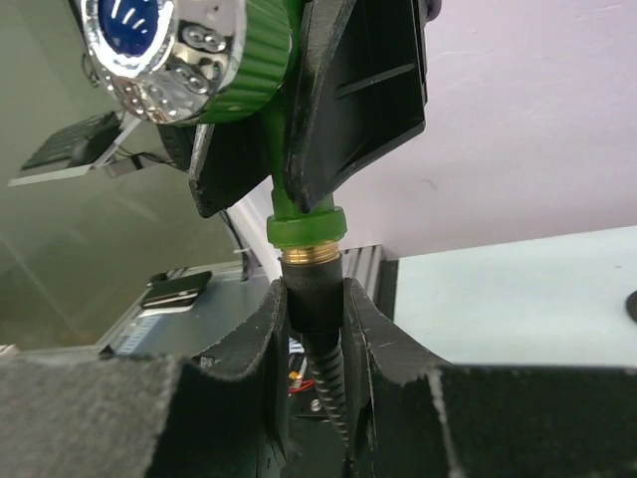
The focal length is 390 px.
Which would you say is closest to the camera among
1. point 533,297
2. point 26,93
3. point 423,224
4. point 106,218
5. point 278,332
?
point 278,332

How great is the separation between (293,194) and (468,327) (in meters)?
0.51

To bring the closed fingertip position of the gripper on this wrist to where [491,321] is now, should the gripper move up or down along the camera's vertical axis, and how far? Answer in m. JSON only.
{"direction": "down", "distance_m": 0.095}

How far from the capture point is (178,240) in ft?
4.31

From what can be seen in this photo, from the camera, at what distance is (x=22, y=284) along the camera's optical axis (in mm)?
1225

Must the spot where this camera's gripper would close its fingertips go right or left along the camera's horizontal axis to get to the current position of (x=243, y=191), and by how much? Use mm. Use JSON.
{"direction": "left", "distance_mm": 25}

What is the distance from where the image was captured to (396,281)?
2.275 ft

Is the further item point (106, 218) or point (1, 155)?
point (106, 218)

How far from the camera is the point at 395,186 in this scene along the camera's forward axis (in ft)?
2.43

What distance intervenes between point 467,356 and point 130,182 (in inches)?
46.24

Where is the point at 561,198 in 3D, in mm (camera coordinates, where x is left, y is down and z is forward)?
(-422, -76, 681)

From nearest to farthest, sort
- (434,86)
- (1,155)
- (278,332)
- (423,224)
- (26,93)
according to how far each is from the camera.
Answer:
(278,332), (434,86), (423,224), (26,93), (1,155)

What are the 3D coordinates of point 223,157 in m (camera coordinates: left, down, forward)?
(0.030, -0.025, 0.116)

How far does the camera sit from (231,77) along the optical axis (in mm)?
80

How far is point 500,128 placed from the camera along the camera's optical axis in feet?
2.12

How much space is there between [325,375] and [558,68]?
65.1 cm

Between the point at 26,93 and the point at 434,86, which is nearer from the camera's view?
the point at 434,86

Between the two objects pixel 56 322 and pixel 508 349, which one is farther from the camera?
pixel 56 322

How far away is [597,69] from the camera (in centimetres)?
57.4

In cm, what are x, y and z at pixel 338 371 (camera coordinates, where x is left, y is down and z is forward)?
(-0.6, 4.6, 13.8)

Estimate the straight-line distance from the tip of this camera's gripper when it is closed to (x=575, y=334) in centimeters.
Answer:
47.0

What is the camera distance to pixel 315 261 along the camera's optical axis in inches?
5.07

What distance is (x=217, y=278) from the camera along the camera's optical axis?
2.947ft

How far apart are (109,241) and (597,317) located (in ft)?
4.47

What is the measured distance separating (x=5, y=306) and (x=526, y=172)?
4.945 ft

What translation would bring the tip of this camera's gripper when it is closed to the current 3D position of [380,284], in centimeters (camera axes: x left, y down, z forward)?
(-10.5, 6.0, 55.2)

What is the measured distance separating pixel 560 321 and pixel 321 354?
489mm
